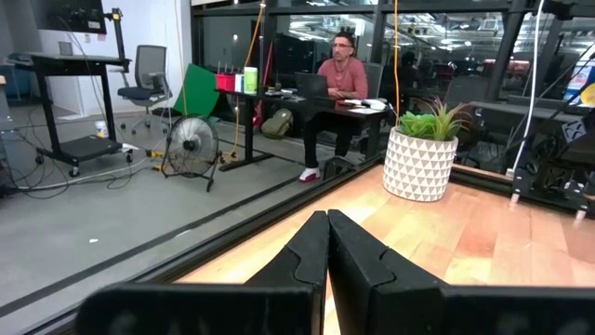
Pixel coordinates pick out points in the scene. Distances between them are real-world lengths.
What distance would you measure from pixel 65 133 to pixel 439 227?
12.643 feet

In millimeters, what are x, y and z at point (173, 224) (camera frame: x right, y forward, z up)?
(-820, 1941, -347)

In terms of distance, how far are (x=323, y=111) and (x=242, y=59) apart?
7.177ft

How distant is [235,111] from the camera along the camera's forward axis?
11.827 feet

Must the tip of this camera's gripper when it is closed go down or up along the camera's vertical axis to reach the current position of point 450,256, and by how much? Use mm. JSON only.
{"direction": "down", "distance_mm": 104}

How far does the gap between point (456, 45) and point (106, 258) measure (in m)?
3.45

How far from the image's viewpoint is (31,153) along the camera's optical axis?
2700 millimetres

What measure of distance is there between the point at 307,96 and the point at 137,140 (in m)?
2.22

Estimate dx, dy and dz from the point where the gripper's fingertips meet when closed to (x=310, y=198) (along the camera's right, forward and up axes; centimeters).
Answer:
(0.8, 44.5, -3.2)

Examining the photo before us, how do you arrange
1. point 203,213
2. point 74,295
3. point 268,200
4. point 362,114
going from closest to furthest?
point 74,295, point 362,114, point 203,213, point 268,200

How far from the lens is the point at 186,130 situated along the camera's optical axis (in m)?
2.52

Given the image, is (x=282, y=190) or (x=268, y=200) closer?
(x=268, y=200)

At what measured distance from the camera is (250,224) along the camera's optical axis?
440 mm

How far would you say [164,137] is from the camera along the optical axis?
11.865ft

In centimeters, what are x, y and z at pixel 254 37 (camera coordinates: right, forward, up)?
(-52.4, 343.3, 152.6)

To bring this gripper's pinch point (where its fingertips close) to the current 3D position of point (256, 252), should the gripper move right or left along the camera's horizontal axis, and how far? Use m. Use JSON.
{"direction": "left", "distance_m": 0.068}

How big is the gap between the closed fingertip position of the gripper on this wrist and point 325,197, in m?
0.48

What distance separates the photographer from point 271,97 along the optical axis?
7.655 ft

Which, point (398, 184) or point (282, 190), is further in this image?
point (282, 190)

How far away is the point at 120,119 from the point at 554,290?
4538 millimetres

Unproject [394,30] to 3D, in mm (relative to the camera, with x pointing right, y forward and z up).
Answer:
(982, 3105, 1461)

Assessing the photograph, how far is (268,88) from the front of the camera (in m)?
2.67

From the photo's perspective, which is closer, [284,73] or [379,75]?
[379,75]

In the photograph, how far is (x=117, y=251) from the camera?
163.7cm

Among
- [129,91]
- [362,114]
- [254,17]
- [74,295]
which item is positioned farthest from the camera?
[254,17]

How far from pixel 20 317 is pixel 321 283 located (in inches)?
67.35

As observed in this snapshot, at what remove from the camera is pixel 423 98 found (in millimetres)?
3252
